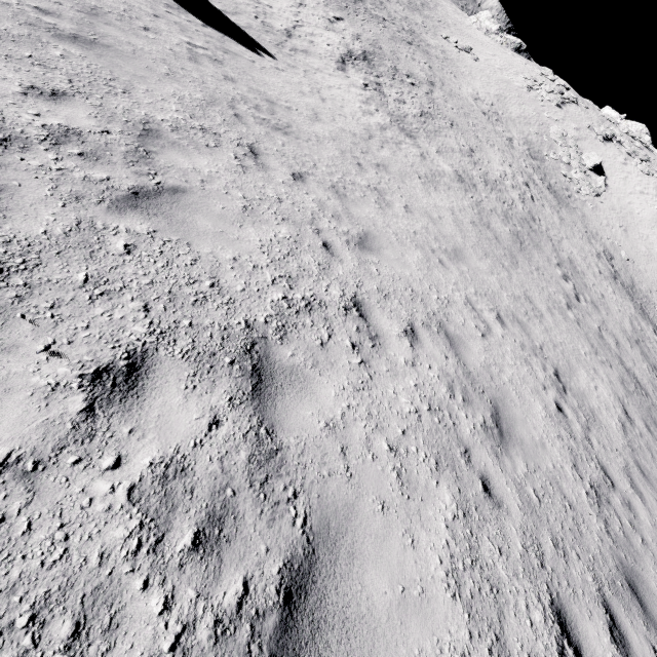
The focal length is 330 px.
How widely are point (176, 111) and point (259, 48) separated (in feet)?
30.1

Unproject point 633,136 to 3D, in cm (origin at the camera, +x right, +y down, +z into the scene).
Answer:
(4035, -2543, 4341)

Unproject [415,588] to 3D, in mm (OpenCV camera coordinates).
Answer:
(706, 2117, 2672)

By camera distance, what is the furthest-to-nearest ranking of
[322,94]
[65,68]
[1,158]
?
[322,94], [65,68], [1,158]

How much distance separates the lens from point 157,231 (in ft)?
11.9

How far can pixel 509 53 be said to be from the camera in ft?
164

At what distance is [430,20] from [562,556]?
58.3 m

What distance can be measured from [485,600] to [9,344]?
4.32 m

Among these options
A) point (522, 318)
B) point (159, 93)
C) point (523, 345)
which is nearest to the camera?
point (159, 93)

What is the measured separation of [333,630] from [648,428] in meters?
11.7

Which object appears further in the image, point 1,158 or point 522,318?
point 522,318

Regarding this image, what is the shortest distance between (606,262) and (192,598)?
1230 inches

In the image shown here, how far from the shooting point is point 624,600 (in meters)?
4.21

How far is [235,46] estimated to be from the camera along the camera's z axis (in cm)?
1105

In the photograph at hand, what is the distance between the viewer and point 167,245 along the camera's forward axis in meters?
3.56

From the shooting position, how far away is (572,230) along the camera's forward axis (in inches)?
905

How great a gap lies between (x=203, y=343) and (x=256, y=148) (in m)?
5.38

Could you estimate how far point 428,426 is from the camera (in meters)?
4.09

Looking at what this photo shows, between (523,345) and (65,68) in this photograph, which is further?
(523,345)

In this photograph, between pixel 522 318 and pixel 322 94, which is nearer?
pixel 522 318

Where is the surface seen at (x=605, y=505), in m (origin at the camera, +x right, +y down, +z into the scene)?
(4.63, 2.96, 5.50)

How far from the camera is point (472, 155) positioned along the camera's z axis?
19.1 m

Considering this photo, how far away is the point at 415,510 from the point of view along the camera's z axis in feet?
10.4
